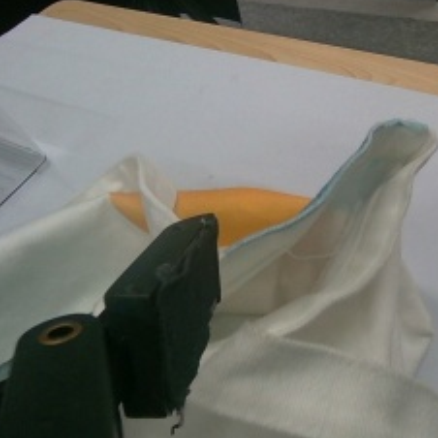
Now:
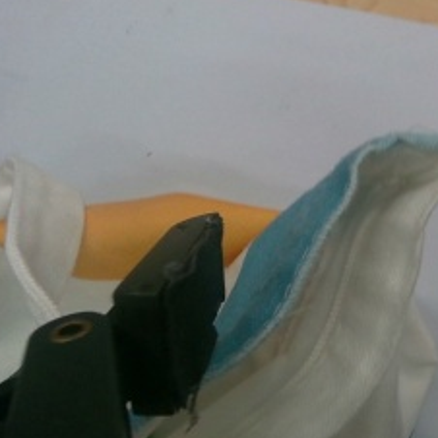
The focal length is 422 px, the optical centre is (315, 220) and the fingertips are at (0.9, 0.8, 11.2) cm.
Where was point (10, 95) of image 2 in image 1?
[106, 132]
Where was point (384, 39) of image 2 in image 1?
[400, 104]
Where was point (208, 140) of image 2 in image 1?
[259, 167]
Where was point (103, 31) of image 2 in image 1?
[182, 90]
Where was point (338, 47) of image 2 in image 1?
[362, 108]
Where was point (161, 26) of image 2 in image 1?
[227, 88]
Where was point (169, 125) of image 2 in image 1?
[229, 156]
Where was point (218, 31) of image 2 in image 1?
[270, 93]
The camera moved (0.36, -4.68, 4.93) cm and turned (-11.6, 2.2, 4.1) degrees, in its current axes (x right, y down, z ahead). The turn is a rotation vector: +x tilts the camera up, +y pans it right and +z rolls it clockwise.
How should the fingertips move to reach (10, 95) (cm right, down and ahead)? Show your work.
Same point in image 1: (106, 132)
Lens distortion: small
Corrected for the turn = (106, 132) rotated by (11.6, -2.2, -4.1) degrees = (62, 52)
Disparity in x = 62 - 10 = 52 px
Pixels from centre = 62 - 315 = -253 px
Depth = (focal length * move right - pixels from centre * move ahead) / disparity = (422 * 0.36 - (-253) * 4.93) / 52 = (151.92 - (-1247.29)) / 52 = 1399.21 / 52 = 26.9 cm
Right of the camera ~ -19.7 cm
Down from the camera ~ -8.0 cm
Offset = (right, down, depth) - fingertips = (-19.7, -8.0, 26.9) - (0.9, 0.8, 11.2) = (-20.6, -8.8, 15.7) cm
Between the fingers? no
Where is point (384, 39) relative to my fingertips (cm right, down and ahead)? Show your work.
Same point in image 1: (400, 104)
Lens distortion: small
Corrected for the turn = (400, 104) rotated by (11.6, -2.2, -4.1) degrees = (377, 1)
Disparity in y = 1 - 39 = -38 px
Pixels from centre = 1 - 220 = -219 px
Depth = (focal length * move down - pixels from centre * move ahead) / disparity = (422 * (-4.68) - (-219) * 4.93) / (-38) = (-1974.96 - (-1079.67)) / (-38) = -895.29 / (-38) = 23.6 cm
Right of the camera = (x - centre x) * depth / focal length = (384 - 315) * 23.6 / 422 = 3.9 cm
Down from the camera = (y - centre y) * depth / focal length = (39 - 220) * 23.6 / 422 = -10.1 cm
Offset = (right, down, depth) - fingertips = (3.9, -10.1, 23.6) - (0.9, 0.8, 11.2) = (3.0, -10.9, 12.4) cm
Between the fingers? no
